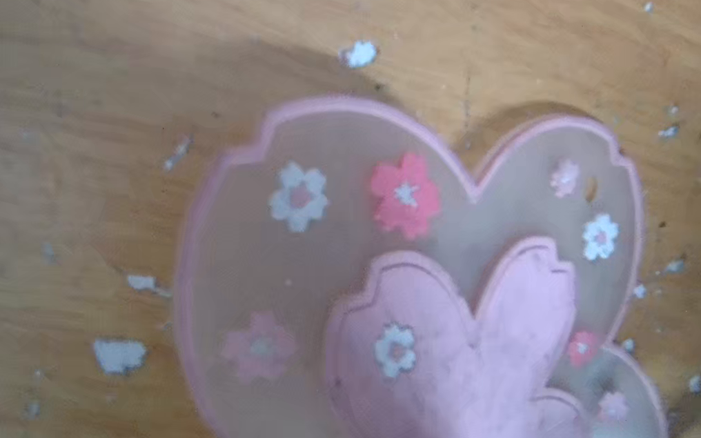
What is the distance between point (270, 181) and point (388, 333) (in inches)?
1.51

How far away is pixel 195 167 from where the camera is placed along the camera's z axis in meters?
0.08

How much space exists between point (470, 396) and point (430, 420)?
0.01m

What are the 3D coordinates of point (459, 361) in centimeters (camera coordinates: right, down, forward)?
(2.4, 3.1, 10.5)

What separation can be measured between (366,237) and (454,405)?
0.136 feet

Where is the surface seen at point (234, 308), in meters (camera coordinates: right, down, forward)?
(-0.022, 0.016, 0.086)

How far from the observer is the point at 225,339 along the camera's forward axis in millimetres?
86

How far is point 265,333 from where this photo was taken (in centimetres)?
8.9

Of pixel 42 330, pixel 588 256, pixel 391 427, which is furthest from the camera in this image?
pixel 588 256

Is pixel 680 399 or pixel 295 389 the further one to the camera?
pixel 680 399

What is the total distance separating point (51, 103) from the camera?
72mm

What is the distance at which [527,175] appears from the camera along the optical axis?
0.362ft

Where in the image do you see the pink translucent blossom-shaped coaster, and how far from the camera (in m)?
(403, 212), 0.097 m

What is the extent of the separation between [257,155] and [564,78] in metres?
0.07

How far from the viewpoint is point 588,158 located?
118mm

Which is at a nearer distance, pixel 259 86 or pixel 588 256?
pixel 259 86

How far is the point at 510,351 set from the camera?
4.46 inches

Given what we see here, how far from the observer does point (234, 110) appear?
0.08 metres
